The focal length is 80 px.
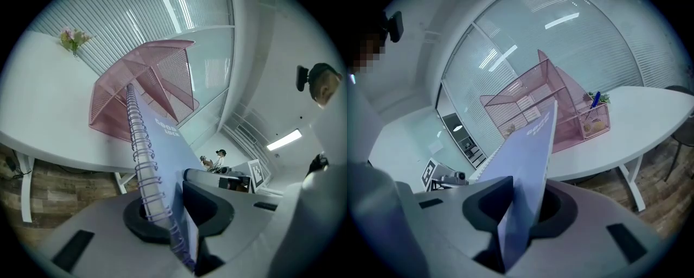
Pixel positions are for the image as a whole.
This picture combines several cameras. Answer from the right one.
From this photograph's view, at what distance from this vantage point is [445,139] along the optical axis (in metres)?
1.549

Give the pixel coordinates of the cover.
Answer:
(529, 162)

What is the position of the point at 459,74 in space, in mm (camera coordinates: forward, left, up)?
(814, 855, 873)

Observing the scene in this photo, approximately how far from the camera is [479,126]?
1075mm

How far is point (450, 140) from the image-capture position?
165.1 centimetres

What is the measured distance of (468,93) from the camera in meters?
0.898

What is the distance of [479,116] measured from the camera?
99.5 centimetres

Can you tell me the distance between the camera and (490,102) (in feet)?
0.767

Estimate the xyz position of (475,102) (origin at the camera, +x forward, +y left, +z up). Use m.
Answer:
(0.923, 0.582, 0.445)

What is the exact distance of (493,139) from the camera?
1079 millimetres

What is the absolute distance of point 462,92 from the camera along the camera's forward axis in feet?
3.028

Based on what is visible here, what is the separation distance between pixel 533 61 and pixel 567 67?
272 mm
